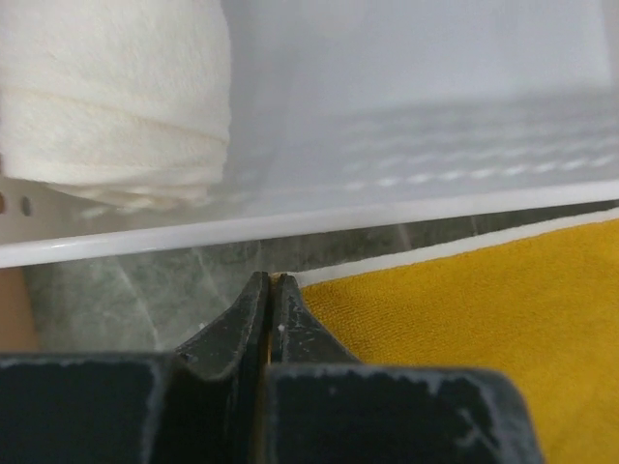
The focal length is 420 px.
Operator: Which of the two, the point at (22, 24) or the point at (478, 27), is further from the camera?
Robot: point at (478, 27)
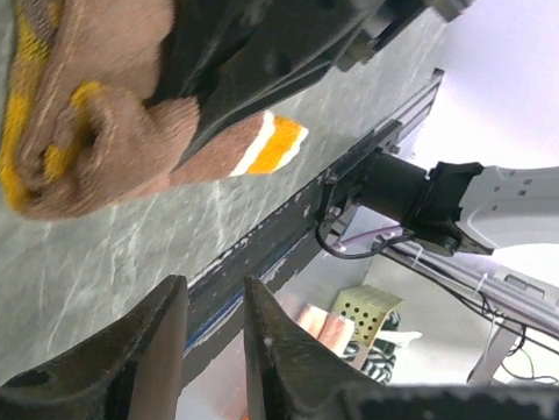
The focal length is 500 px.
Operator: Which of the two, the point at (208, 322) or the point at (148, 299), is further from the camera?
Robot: point at (208, 322)
